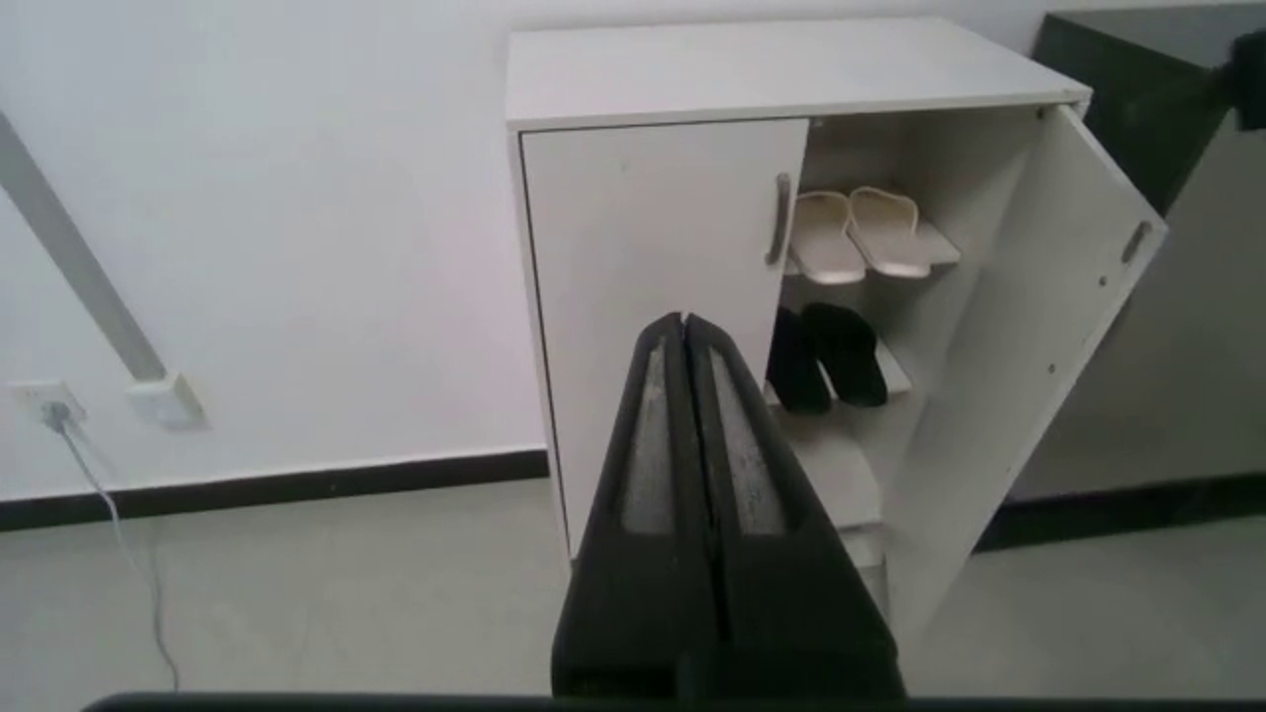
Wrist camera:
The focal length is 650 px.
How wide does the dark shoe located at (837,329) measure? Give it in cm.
7.7 cm.
